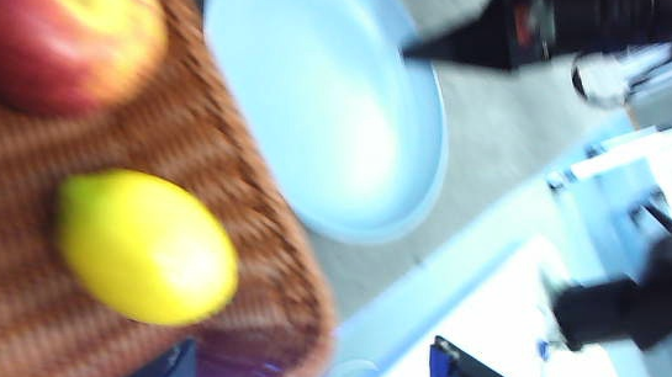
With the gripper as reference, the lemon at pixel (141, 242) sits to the left.
